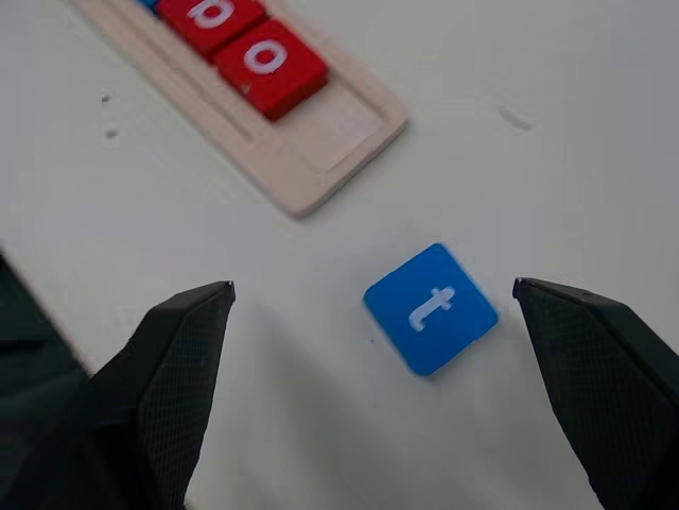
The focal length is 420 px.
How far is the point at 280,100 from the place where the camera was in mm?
151

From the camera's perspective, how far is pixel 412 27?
0.573 ft

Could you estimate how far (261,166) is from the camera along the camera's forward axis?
149 mm

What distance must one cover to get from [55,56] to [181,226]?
97 mm

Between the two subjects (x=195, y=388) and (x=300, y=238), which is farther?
(x=300, y=238)

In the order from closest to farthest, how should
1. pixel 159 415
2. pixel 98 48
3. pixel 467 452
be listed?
pixel 159 415
pixel 467 452
pixel 98 48

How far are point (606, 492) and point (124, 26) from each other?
0.21 meters

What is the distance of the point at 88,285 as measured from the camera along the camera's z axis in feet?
0.47

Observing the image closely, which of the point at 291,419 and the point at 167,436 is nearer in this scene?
the point at 167,436

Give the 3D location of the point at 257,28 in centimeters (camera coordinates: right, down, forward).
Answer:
(-3.0, -8.8, 16.1)

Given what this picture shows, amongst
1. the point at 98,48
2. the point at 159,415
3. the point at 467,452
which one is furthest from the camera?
the point at 98,48

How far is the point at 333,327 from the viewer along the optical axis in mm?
133

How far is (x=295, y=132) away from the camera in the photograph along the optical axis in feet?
0.51

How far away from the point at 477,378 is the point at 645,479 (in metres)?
0.07

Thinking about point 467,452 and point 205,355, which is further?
point 467,452

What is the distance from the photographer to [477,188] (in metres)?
0.15

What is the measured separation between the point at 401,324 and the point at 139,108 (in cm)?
12.9

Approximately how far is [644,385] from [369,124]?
12.1cm

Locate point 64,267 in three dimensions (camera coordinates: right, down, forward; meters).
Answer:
(-0.094, 0.004, 0.145)

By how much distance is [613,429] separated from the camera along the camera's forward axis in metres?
0.07

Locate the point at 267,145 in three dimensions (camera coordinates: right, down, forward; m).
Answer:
(-0.024, -0.040, 0.152)

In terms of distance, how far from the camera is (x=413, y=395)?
0.12 m

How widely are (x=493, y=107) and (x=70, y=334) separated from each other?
0.566 ft
